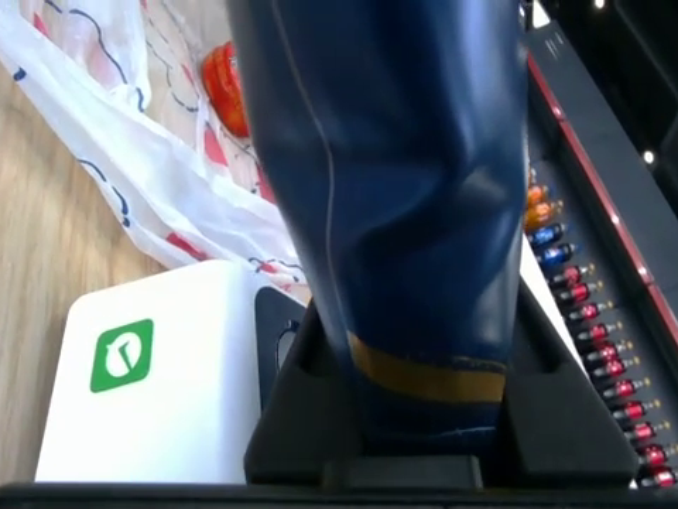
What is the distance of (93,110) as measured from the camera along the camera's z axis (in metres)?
0.174

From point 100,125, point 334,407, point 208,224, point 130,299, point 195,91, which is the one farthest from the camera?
point 195,91

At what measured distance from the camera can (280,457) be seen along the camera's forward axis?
6.4 centimetres

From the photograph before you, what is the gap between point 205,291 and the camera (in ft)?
0.466

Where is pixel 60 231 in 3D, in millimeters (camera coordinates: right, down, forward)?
(-95, -8, 166)

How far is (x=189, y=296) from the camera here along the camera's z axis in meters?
0.143

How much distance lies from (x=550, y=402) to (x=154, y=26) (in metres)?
0.305

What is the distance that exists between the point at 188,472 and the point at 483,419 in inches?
3.23

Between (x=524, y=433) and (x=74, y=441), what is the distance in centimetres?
11.7

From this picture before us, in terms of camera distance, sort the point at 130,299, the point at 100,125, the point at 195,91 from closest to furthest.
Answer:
the point at 130,299 → the point at 100,125 → the point at 195,91

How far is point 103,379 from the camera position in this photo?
135mm

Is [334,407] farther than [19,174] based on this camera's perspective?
No

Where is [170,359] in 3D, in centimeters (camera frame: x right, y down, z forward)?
(-4.7, 3.0, 13.3)

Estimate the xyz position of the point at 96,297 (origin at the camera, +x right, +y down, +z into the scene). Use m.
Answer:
(-0.076, 0.014, 0.151)

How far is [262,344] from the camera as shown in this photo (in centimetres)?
14.0

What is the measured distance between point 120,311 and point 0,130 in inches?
2.92

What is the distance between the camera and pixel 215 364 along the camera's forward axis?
0.424ft

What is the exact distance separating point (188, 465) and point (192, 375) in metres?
0.023

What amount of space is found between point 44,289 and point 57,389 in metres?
0.034

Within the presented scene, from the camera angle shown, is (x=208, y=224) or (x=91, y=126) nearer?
(x=91, y=126)

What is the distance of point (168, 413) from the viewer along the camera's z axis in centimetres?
12.5

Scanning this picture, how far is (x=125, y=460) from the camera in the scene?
0.121 meters

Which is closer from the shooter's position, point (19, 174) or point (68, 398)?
point (68, 398)
